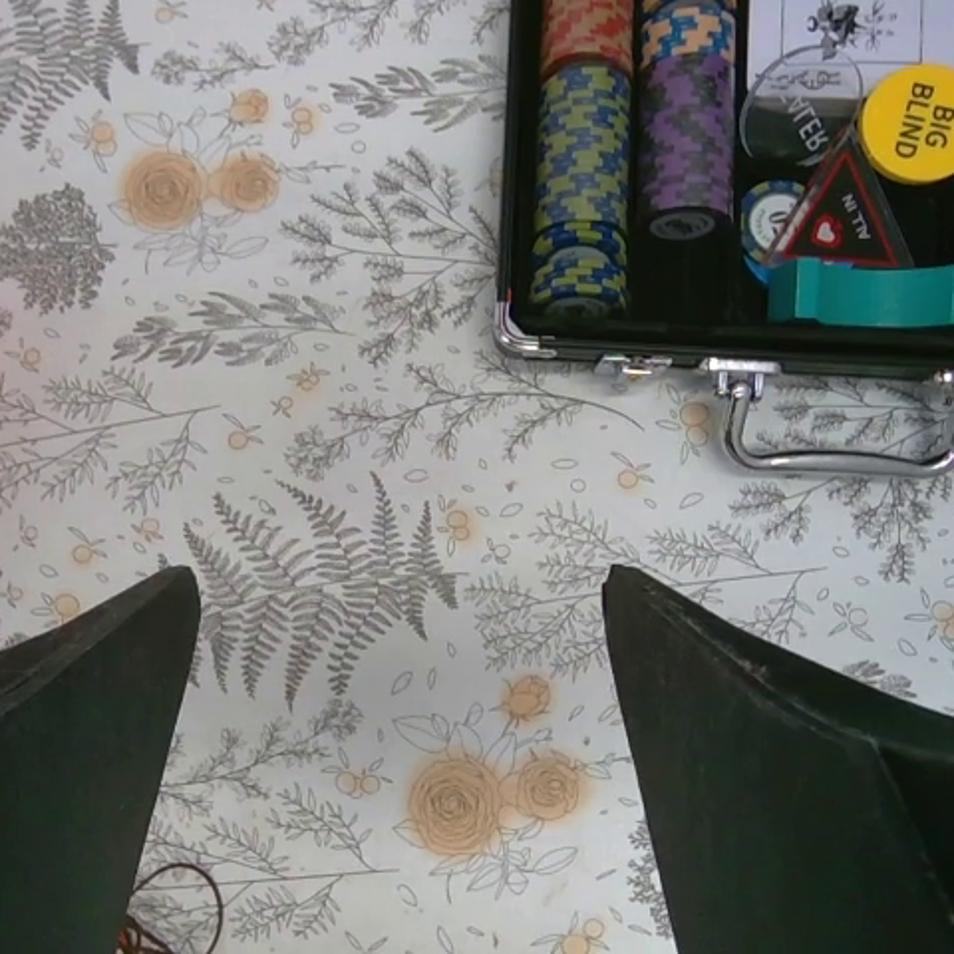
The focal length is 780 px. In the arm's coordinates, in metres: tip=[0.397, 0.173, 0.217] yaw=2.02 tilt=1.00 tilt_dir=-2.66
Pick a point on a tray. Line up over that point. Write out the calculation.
Tray: pixel (694, 317)
Going straight down, the gripper lands at: (430, 584)
Offset right in the picture ≈ 0.114 m
Offset up in the picture ≈ 0.112 m
Picture right, in the arm's axes = (cos(yaw), sin(yaw)) = (cos(2.02), sin(2.02)) = (-0.434, 0.901)
Picture up, in the arm's axes = (-sin(yaw), cos(yaw)) = (-0.901, -0.434)
Move = offset right * picture right + offset up * picture up = 0.114 * (-0.434, 0.901) + 0.112 * (-0.901, -0.434) = (-0.150, 0.054) m
New position = tip + move = (0.397, 0.173) + (-0.150, 0.054) = (0.247, 0.227) m
Length of the move = sqrt((-0.150)^2 + 0.054^2) = 0.159 m
Lined up to begin with (within 0.02 m)? 0.159 >= 0.02, so no
